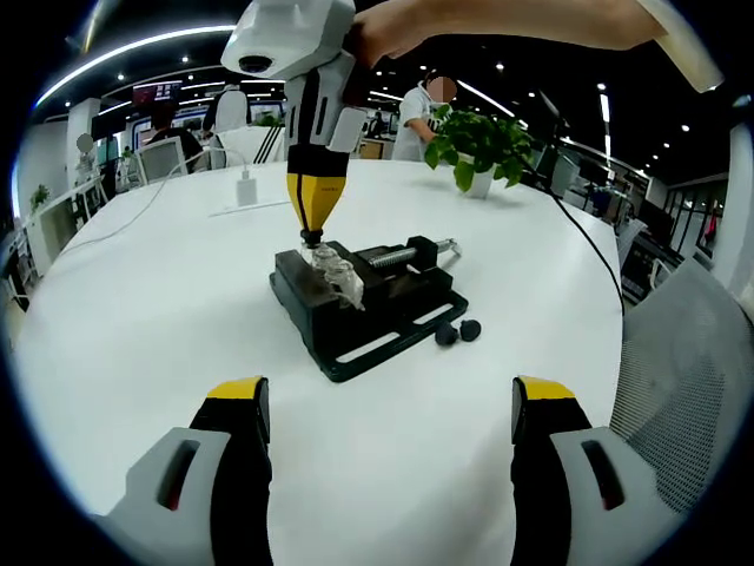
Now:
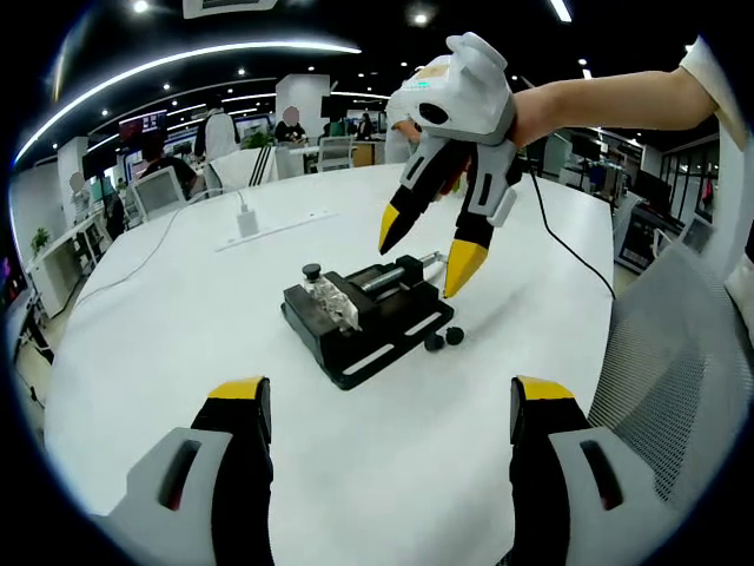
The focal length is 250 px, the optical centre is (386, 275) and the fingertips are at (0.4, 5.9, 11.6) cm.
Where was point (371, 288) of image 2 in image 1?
[379, 264]
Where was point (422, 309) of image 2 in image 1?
[433, 297]
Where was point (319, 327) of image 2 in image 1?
[314, 299]
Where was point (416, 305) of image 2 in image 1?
[428, 290]
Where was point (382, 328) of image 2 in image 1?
[387, 311]
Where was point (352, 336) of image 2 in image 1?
[352, 315]
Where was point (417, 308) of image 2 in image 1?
[428, 293]
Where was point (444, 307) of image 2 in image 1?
[458, 298]
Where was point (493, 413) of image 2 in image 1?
[497, 413]
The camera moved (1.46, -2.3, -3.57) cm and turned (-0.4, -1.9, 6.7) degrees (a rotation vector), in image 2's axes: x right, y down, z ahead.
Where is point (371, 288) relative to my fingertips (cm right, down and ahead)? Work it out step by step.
In image 1: (379, 264)
Lens distortion: small
With the camera's turn undone = (379, 264) rotated by (0.4, 1.9, -6.7) degrees = (386, 263)
Parallax in y = 263 - 288 = -25 px
Pixels from centre = 263 - 275 = -12 px
Depth = (focal length × move down - pixels from centre × move ahead) / parallax = (250 × (-2.3) - (-12) × (-3.57)) / (-25) = (-575 - 42.84) / (-25) = -617.84 / (-25) = 24.7 cm
Right of the camera = (x - centre x) × depth / focal length = (371 - 386) × 24.7 / 250 = -1.5 cm
Down from the camera = (y - centre y) × depth / focal length = (288 - 275) × 24.7 / 250 = 1.3 cm
Offset = (right, down, depth) - fingertips = (-1.5, 1.3, 24.7) - (0.4, 5.9, 11.6) = (-1.9, -4.6, 13.1) cm
Between the fingers? no
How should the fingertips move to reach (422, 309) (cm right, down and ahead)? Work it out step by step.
In image 1: (433, 297)
Lens distortion: small
With the camera's turn undone = (433, 297) rotated by (0.4, 1.9, -6.7) degrees = (444, 289)
Parallax in x = 444 - 422 = 22 px
Pixels from centre = 444 - 386 = 58 px
Depth = (focal length × move right - pixels from centre × move ahead) / parallax = (250 × 1.46 - 58 × (-3.57)) / 22 = (365 - (-207.06)) / 22 = 572.06 / 22 = 26.0 cm
Right of the camera = (x - centre x) × depth / focal length = (422 - 386) × 26.0 / 250 = 3.7 cm
Down from the camera = (y - centre y) × depth / focal length = (309 - 275) × 26.0 / 250 = 3.5 cm
Offset = (right, down, depth) - fingertips = (3.7, 3.5, 26.0) - (0.4, 5.9, 11.6) = (3.3, -2.4, 14.4) cm
Between the fingers? no
